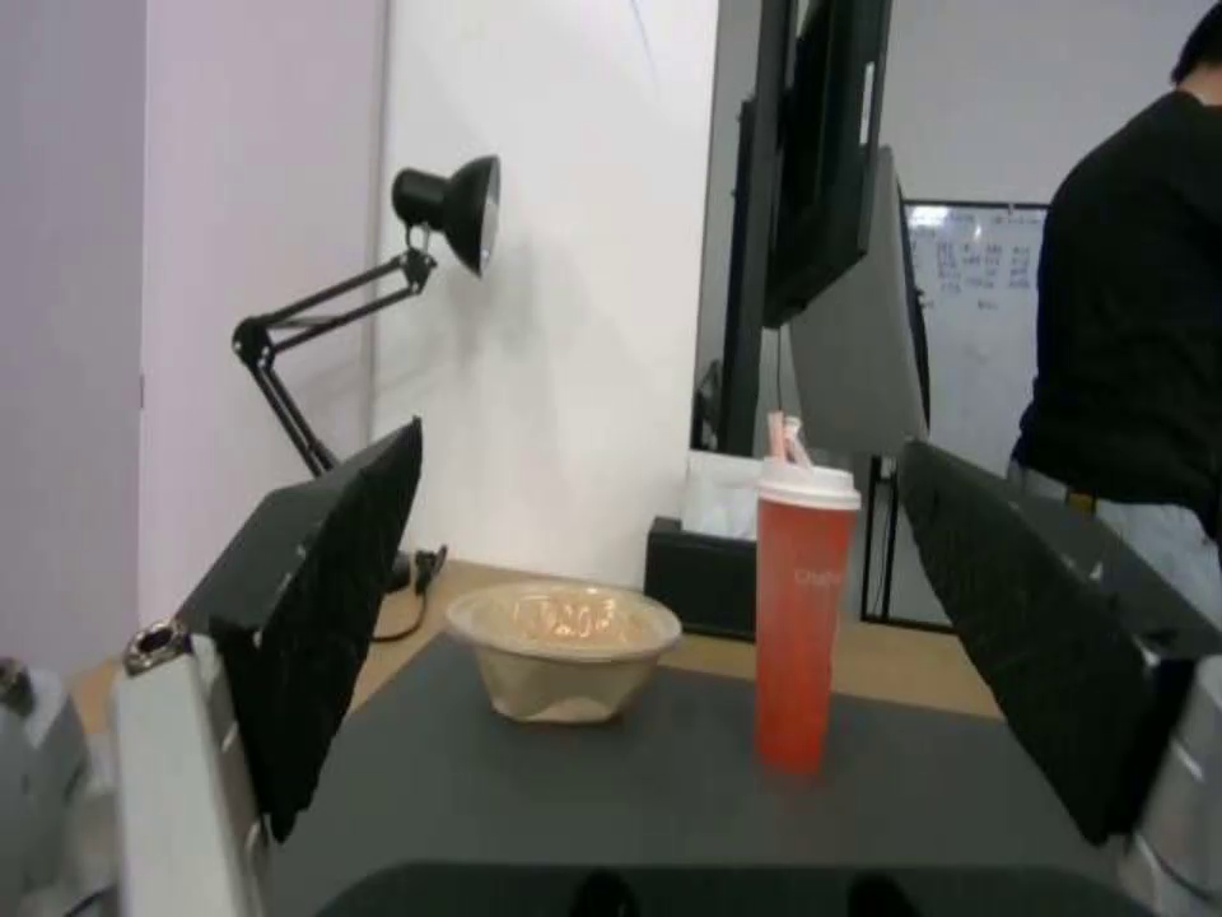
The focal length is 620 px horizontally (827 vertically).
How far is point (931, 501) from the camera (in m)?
0.125
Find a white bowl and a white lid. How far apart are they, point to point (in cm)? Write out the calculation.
White bowl: pixel (567, 651), depth ~ 50.8 cm
White lid: pixel (816, 488), depth ~ 48.6 cm
Gap across the image ~ 22.1 cm
Depth gap = 50.8 - 48.6 = 2.2 cm
Straight-line distance = sqrt(gap across the image**2 + depth gap**2) = sqrt(22.1**2 + 2.2**2) = 22.2 cm
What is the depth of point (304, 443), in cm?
84.9
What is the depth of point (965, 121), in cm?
273.3
